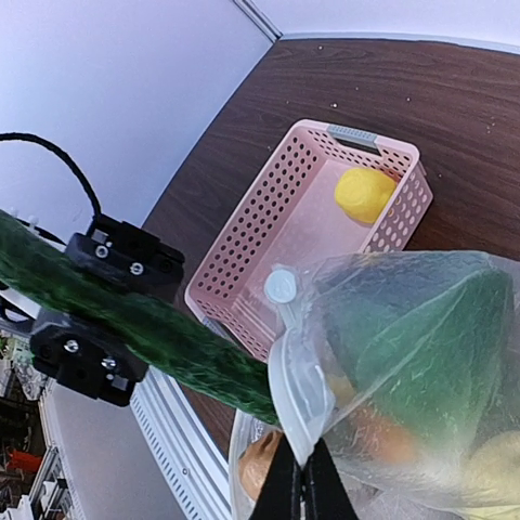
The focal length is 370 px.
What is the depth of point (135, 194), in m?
0.85
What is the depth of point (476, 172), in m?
0.39
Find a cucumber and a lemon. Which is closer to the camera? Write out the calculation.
Cucumber: at (166, 338), depth ≈ 15.7 cm
Lemon: at (365, 190), depth ≈ 40.5 cm
Depths: 15.7 < 40.5
Closer: cucumber
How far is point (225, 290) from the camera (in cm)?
52.3
